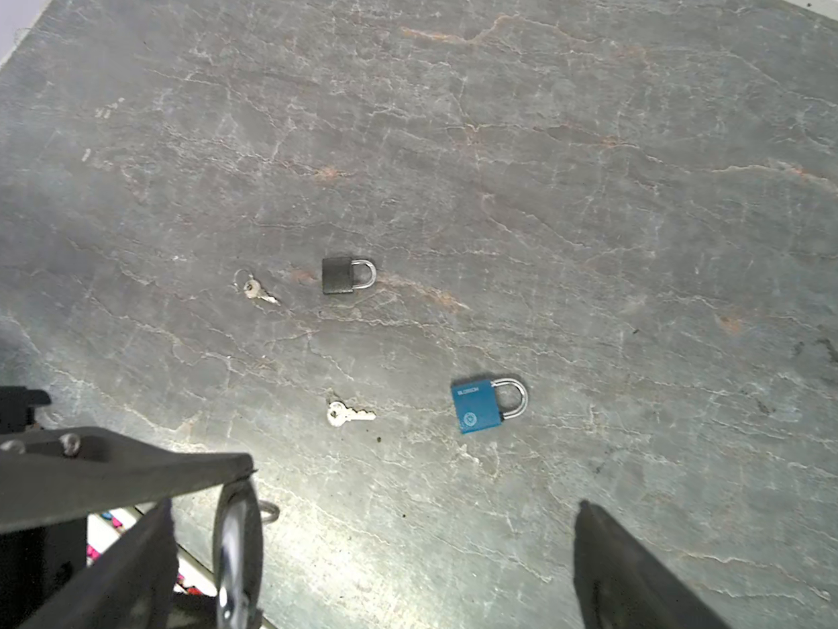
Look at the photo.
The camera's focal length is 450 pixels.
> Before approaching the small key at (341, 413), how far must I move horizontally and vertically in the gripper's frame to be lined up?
left: 1.0 in and down: 7.8 in
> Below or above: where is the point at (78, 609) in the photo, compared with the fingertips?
below
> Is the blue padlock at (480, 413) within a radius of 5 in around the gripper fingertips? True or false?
false
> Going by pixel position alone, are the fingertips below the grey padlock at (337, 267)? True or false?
true
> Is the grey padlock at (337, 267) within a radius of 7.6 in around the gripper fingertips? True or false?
false
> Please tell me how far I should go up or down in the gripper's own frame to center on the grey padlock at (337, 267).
down: 3.9 in
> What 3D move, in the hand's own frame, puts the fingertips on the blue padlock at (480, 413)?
right: 3.7 in, down: 7.1 in and forward: 8.9 in
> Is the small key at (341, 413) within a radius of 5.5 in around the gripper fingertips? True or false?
false
